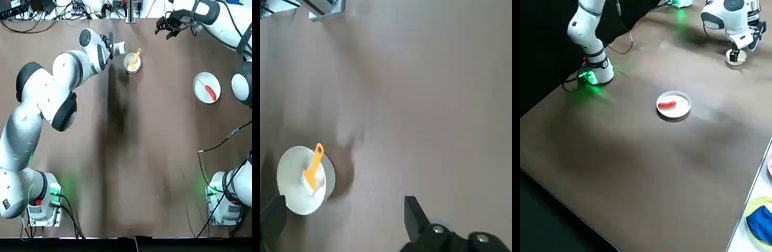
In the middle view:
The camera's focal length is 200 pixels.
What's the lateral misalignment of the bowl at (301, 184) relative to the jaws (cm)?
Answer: left 10.5 centimetres
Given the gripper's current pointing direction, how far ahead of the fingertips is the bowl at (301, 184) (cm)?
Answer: around 24.3 centimetres
